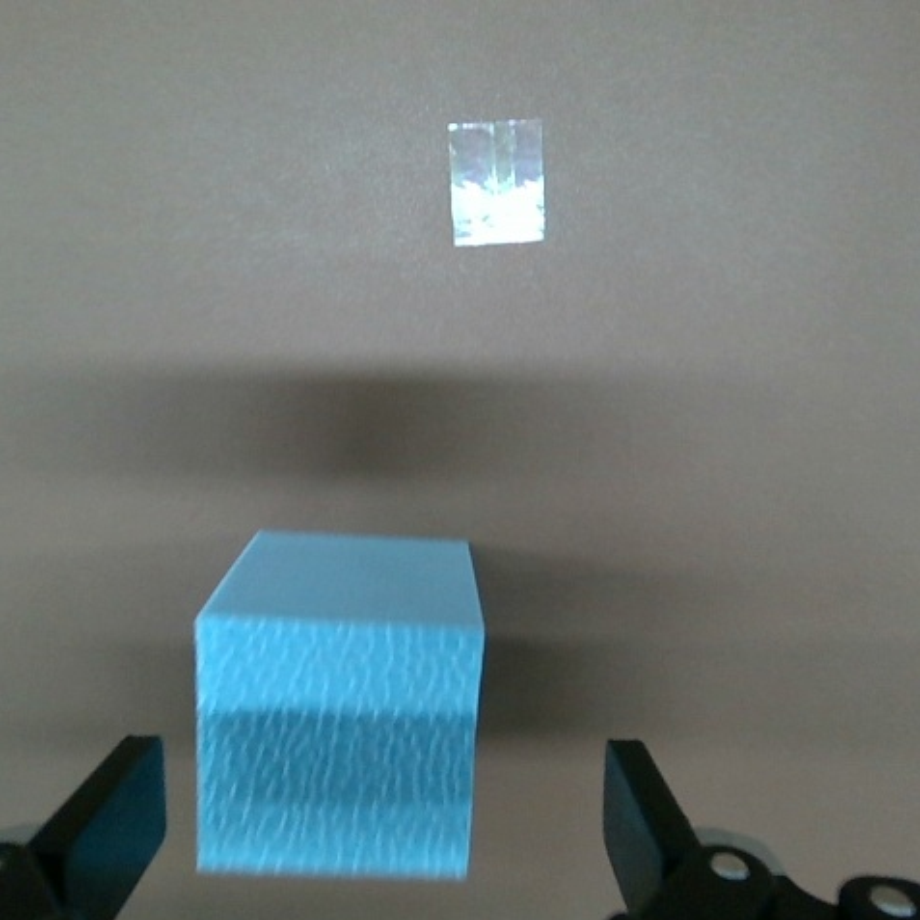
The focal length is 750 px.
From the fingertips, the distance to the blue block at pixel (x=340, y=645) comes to 30 millimetres.
